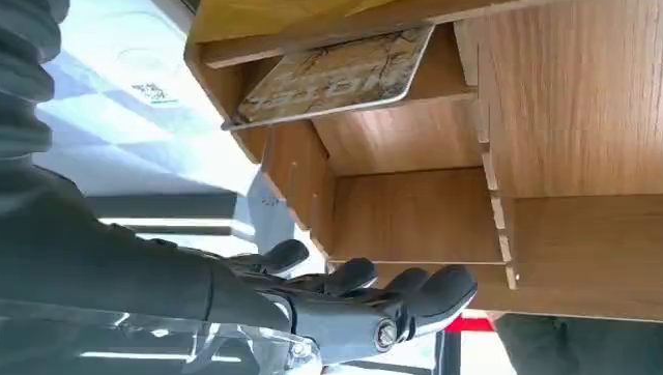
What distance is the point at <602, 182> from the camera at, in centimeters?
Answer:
21.9
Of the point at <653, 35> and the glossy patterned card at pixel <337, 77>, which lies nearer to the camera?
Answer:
glossy patterned card at pixel <337, 77>
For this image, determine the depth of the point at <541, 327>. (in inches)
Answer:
32.1
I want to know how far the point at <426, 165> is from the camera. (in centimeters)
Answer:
24.2
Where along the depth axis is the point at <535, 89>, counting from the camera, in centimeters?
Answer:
18.5
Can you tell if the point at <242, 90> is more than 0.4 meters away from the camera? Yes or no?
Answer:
no
